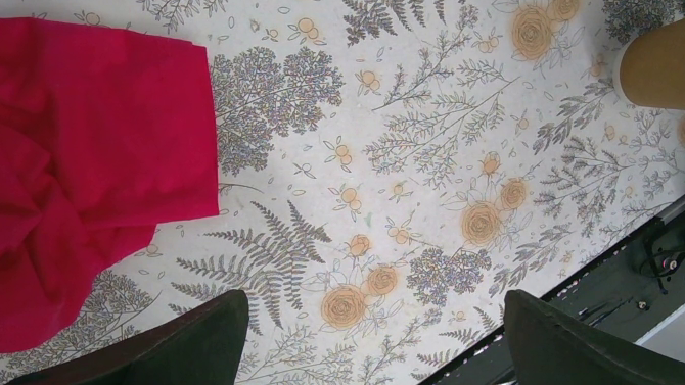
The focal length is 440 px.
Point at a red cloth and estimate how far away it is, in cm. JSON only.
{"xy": [83, 132], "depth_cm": 28.4}
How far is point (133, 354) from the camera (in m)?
0.088
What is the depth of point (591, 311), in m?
0.475
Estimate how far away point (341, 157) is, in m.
0.356
